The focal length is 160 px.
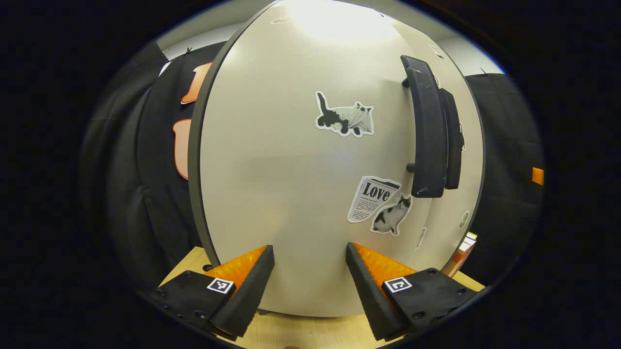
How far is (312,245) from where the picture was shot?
0.150m

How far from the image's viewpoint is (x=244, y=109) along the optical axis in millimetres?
130

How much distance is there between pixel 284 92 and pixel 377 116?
0.093 metres

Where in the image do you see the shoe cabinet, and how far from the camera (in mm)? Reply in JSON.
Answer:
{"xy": [291, 194], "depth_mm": 141}

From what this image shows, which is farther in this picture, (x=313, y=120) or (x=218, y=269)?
(x=313, y=120)

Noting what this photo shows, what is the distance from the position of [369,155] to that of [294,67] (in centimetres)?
13.0

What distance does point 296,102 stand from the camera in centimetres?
12.9

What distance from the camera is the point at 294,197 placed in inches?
5.59

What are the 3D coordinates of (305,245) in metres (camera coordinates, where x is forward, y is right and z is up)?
(0.150, -0.004, -0.083)

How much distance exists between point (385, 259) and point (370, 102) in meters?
0.162

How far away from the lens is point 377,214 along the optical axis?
5.70 inches

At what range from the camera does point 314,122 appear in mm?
132

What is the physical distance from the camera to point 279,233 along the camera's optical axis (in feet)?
0.484

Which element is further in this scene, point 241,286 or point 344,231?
point 344,231

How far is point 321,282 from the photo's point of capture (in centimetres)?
15.9

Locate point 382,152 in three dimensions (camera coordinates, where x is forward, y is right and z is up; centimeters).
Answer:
(13.5, 6.9, 2.6)

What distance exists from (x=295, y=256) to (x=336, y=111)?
175 millimetres

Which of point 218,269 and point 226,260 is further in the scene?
point 226,260
